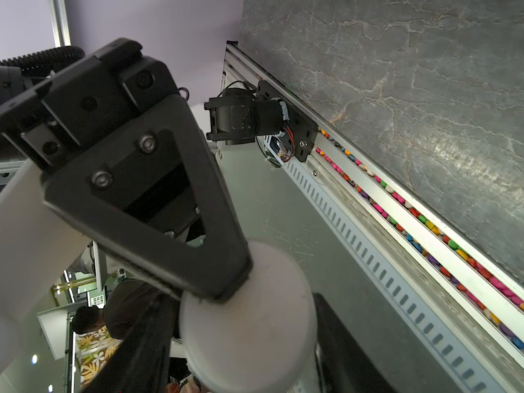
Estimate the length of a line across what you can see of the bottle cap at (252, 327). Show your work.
Real size ≈ 4.0 cm
Edges: (194, 373), (309, 285)
Apparent size = √((309 − 194)² + (373 − 285)²) = 145 px
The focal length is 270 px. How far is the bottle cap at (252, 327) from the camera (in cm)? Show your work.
Distance from the camera = focal length × real size ÷ apparent size = 270 × 4.0 ÷ 145 = 7.4 cm
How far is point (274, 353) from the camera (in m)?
0.076
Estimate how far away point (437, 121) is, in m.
0.274
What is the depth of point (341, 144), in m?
0.391
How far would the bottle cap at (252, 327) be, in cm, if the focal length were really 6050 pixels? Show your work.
Distance from the camera = focal length × real size ÷ apparent size = 6050 × 4.0 ÷ 145 = 166.9 cm
